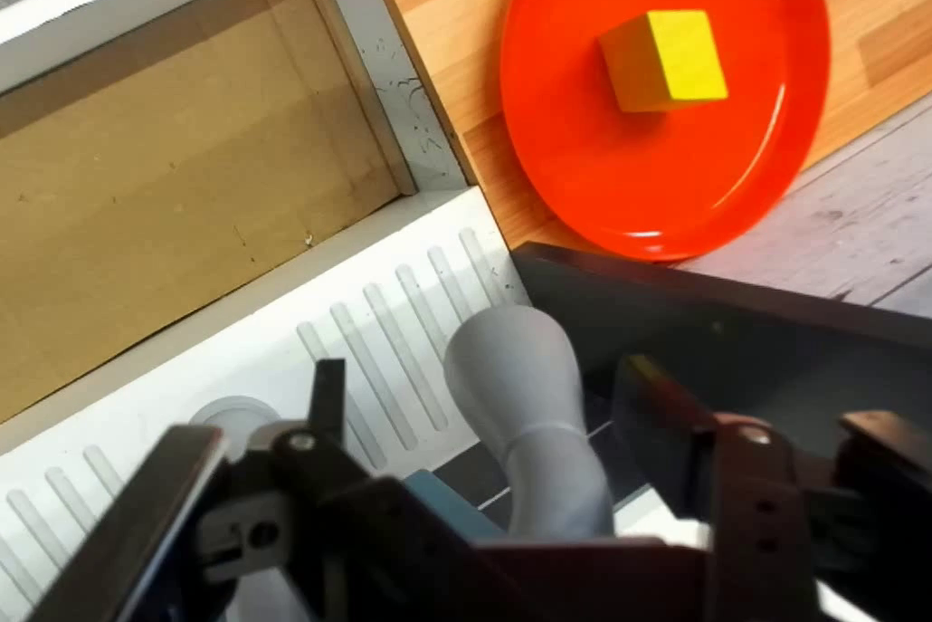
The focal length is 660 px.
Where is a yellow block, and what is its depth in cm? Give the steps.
Pixel: (666, 62)
Edges: (609, 76), (715, 47)
Span in the image = sqrt((715 - 609)**2 + (76 - 47)**2) = 110 px
True span ~ 4.7 cm
Depth = focal length * true span / span in the image = 660 * 4.7 / 110 = 28.2 cm
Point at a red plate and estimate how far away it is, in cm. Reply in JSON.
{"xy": [666, 193], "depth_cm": 33.1}
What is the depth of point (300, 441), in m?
0.12
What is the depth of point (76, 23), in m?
0.30
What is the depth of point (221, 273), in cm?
40.0
